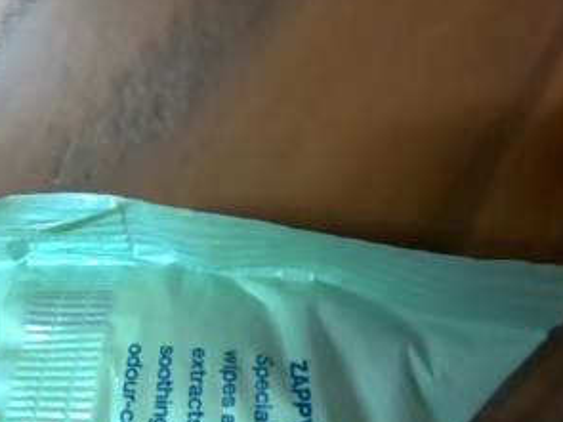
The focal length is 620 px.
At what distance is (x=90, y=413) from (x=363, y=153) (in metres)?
0.056

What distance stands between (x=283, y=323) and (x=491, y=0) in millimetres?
56

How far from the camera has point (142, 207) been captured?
8.3 centimetres

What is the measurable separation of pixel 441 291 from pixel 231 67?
0.140ft

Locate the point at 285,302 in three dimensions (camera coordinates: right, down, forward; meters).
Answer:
(0.000, 0.011, 0.077)

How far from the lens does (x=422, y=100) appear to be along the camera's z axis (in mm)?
97

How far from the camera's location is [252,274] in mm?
81

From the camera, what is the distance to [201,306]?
7.4 cm

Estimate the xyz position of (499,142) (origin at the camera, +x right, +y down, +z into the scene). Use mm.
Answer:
(31, -10, 99)

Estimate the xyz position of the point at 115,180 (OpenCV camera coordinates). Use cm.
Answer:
(-2.6, -0.5, 9.3)

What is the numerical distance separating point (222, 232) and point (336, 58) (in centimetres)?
3.2

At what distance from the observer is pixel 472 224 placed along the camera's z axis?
100mm

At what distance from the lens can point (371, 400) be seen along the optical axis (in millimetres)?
72

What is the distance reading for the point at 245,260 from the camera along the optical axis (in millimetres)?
81

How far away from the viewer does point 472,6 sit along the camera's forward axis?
0.096 metres

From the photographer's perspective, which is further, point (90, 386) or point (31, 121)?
point (31, 121)

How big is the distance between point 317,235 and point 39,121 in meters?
0.045

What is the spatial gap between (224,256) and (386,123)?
0.033 m

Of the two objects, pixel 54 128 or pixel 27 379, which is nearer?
pixel 27 379

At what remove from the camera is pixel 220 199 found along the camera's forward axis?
0.312 ft

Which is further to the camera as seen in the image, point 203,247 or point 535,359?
point 535,359
